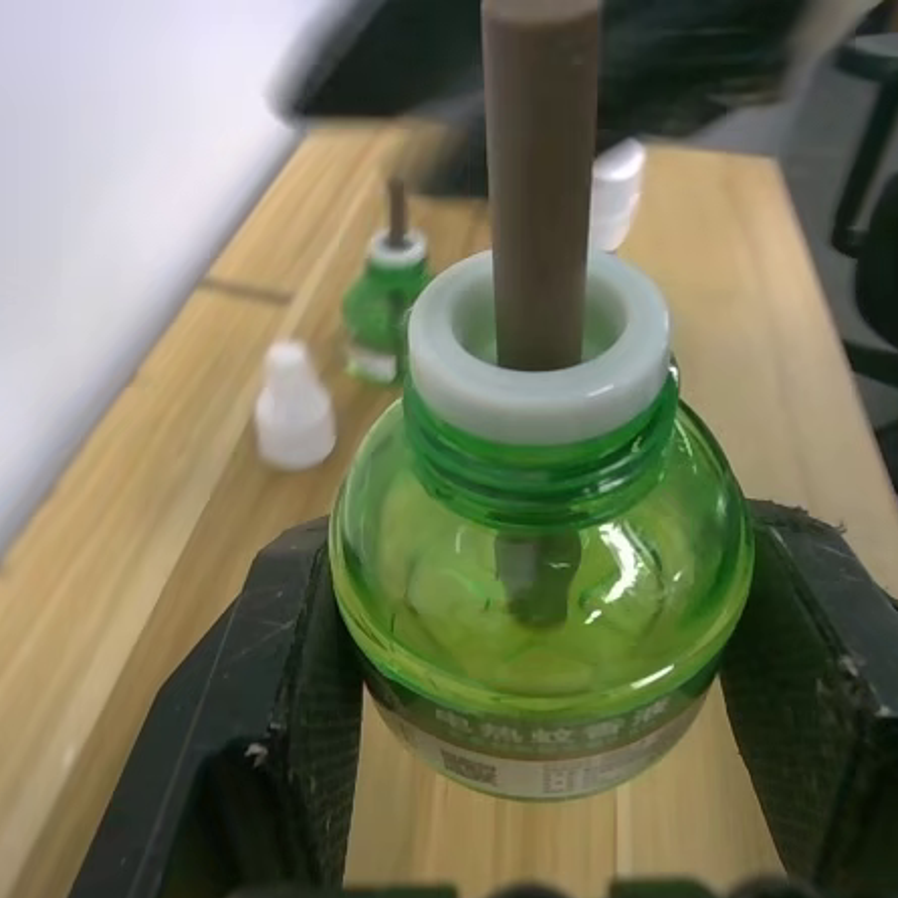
<question>For this image, determine the depth of the brown wick rod located at 539,182. Reply in plain English.</question>
<answer>Maybe 5.9 centimeters.</answer>
<question>What does the small white cap located at 291,404 measure across? Reply in plain English.</question>
<answer>I'd estimate 2.6 centimeters.</answer>
<question>How long is the small white cap located at 291,404 in reality? Reply in plain English.</question>
<answer>I'd say 4.4 centimeters.</answer>
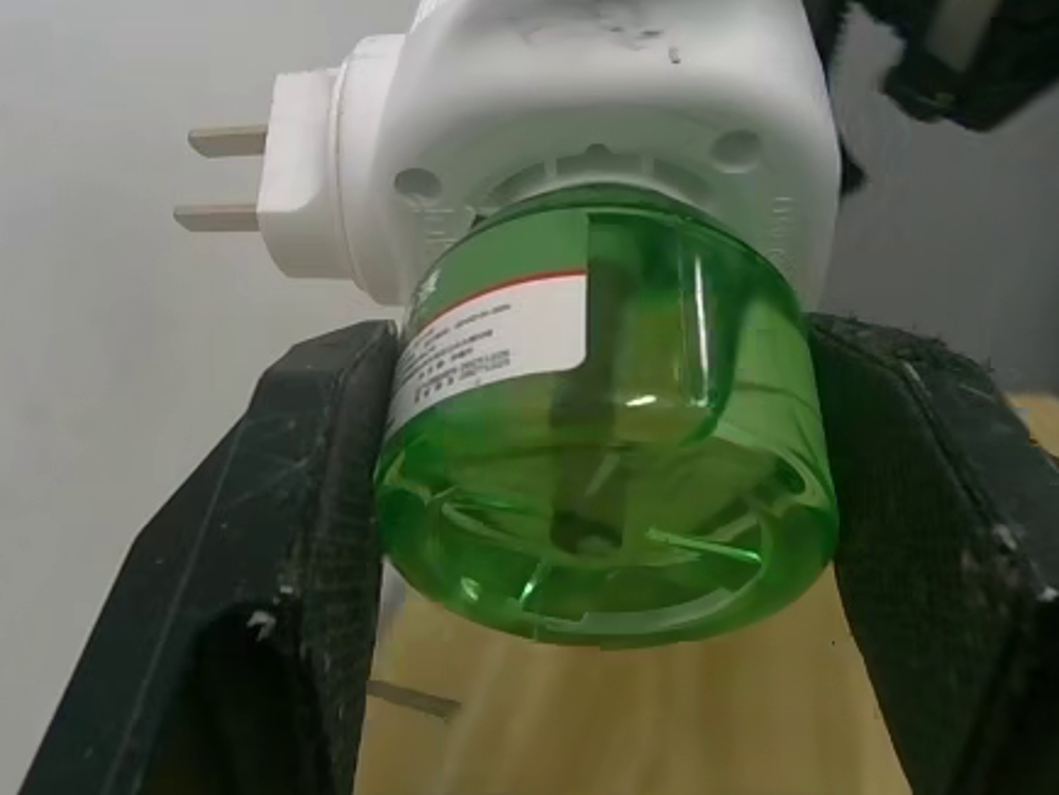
<question>For this image, determine the depth of the green liquid bottle located at 596,425. Reply in plain English.</question>
<answer>Maybe 7.3 centimeters.</answer>
<question>What does the green liquid bottle located at 596,425 measure across? Reply in plain English.</question>
<answer>I'd estimate 3.6 centimeters.</answer>
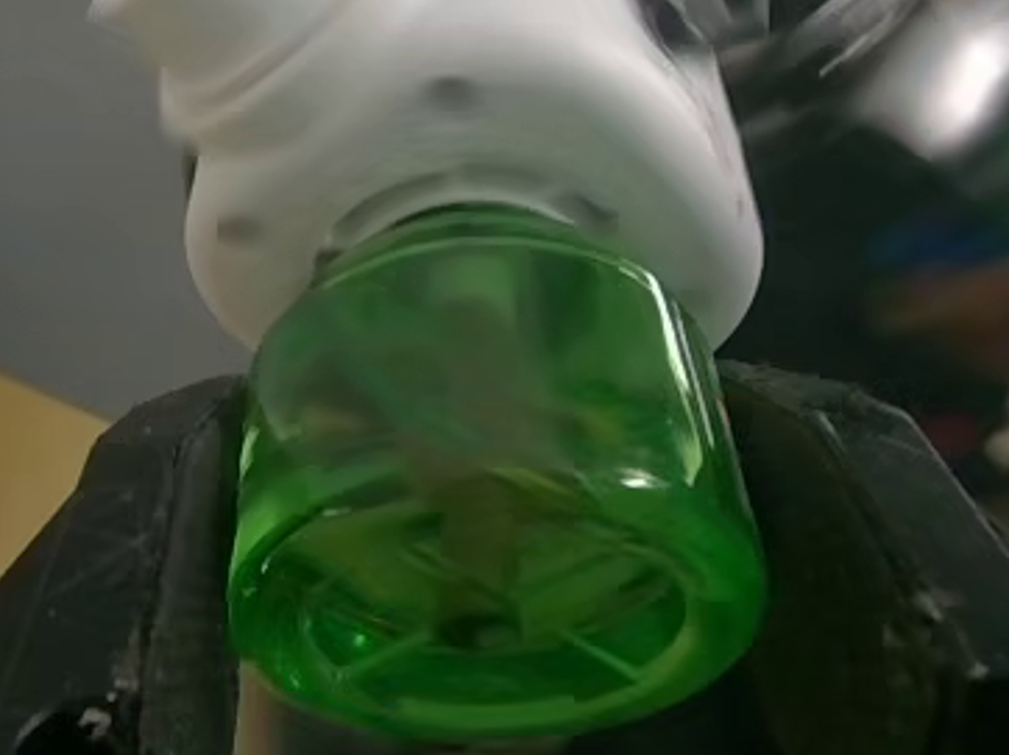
<question>For this image, determine the depth of the translucent green bottle located at 480,505. Reply in plain English.</question>
<answer>Maybe 7.9 centimeters.</answer>
<question>What does the translucent green bottle located at 480,505 measure across? Reply in plain English.</question>
<answer>I'd estimate 3.9 centimeters.</answer>
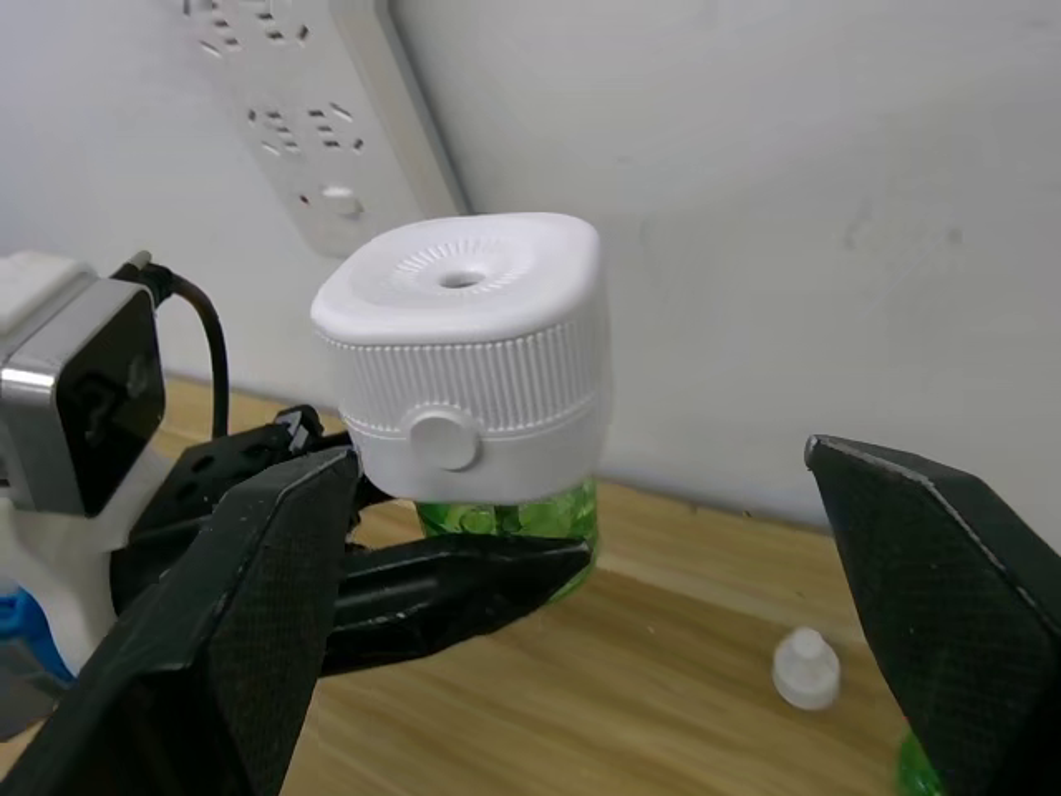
<question>For this image, determine the depth of the white cap located at 806,667. Reply in plain English.</question>
<answer>Maybe 27.0 centimeters.</answer>
<question>What does the white cap located at 806,667 measure across? Reply in plain English.</question>
<answer>I'd estimate 2.7 centimeters.</answer>
